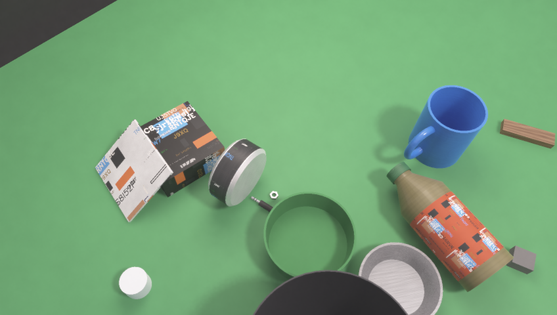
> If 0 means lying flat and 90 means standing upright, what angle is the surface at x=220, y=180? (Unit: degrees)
49
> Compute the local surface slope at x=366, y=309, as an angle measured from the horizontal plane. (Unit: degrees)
79
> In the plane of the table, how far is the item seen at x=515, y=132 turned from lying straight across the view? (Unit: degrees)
20
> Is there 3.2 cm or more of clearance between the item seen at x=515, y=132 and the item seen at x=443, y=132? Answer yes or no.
yes
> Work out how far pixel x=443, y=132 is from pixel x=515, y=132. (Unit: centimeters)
16.7
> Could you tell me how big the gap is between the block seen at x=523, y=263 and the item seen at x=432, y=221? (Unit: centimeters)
1.6
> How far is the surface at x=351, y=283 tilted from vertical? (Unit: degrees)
6
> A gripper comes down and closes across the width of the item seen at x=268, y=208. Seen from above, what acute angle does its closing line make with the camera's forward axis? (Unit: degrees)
34
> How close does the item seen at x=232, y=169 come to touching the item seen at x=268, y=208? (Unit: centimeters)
0.5
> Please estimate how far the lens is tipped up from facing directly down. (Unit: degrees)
31
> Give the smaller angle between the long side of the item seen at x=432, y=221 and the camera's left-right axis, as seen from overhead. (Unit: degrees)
57
